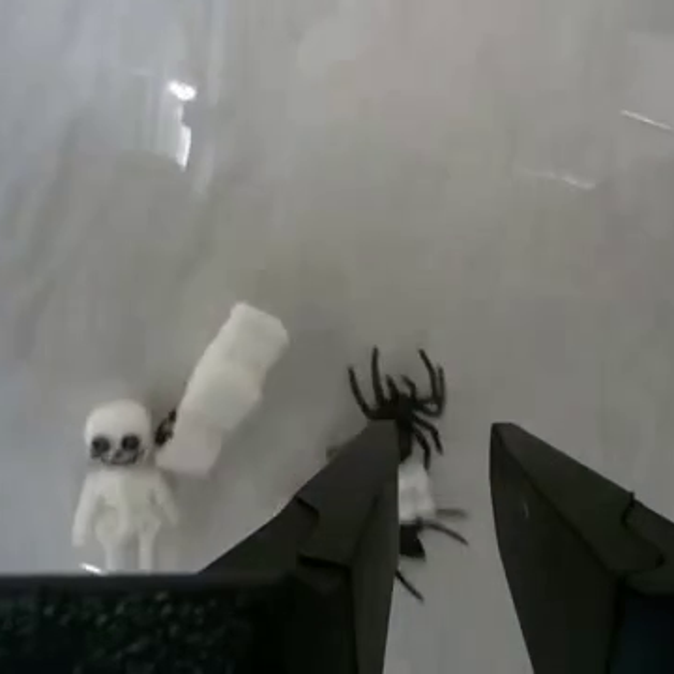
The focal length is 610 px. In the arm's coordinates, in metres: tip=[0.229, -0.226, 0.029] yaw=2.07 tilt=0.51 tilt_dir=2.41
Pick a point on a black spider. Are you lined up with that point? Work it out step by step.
Black spider: pixel (403, 397)
Where the gripper would land: (368, 404)
Error right in the picture ≈ 0.009 m
Error up in the picture ≈ 0.001 m
Picture right, in the arm's axes = (cos(yaw), sin(yaw)) = (cos(2.07), sin(2.07)) = (-0.479, 0.878)
Picture up, in the arm's axes = (-sin(yaw), cos(yaw)) = (-0.878, -0.479)
Move = error right × picture right + error up × picture up = 0.009 × (-0.479, 0.878) + 0.001 × (-0.878, -0.479) = (-0.005, 0.007) m
Target = tip + move = (0.229, -0.226) + (-0.005, 0.007) = (0.224, -0.219) m
Length of the move = √((-0.005)² + 0.007²) = 0.009 m
Lined up (within 0.02 m)? 0.009 < 0.02, so yes
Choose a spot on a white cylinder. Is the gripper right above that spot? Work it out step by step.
White cylinder: pixel (221, 382)
Where the gripper would land: (368, 404)
Error right in the picture ≈ -0.034 m
Error up in the picture ≈ 0.011 m
Picture right, in the arm's axes = (cos(yaw), sin(yaw)) = (cos(2.07), sin(2.07)) = (-0.479, 0.878)
Picture up, in the arm's axes = (-sin(yaw), cos(yaw)) = (-0.878, -0.479)
Move = error right × picture right + error up × picture up = -0.034 × (-0.479, 0.878) + 0.011 × (-0.878, -0.479) = (0.007, -0.035) m
Target = tip + move = (0.229, -0.226) + (0.007, -0.035) = (0.236, -0.261) m
Length of the move = √(0.007² + (-0.035)²) = 0.036 m
Lined up (within 0.02 m)? 0.036 ≥ 0.02, so no
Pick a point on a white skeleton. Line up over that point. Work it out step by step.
White skeleton: pixel (126, 476)
Where the gripper would land: (368, 404)
Error right in the picture ≈ -0.052 m
Error up in the picture ≈ -0.006 m
Picture right, in the arm's axes = (cos(yaw), sin(yaw)) = (cos(2.07), sin(2.07)) = (-0.479, 0.878)
Picture up, in the arm's axes = (-sin(yaw), cos(yaw)) = (-0.878, -0.479)
Move = error right × picture right + error up × picture up = -0.052 × (-0.479, 0.878) + (-0.006) × (-0.878, -0.479) = (0.030, -0.043) m
Target = tip + move = (0.229, -0.226) + (0.030, -0.043) = (0.259, -0.269) m
Length of the move = √(0.030² + (-0.043)²) = 0.052 m
Lined up to begin with (within 0.02 m)? 0.052 ≥ 0.02, so no
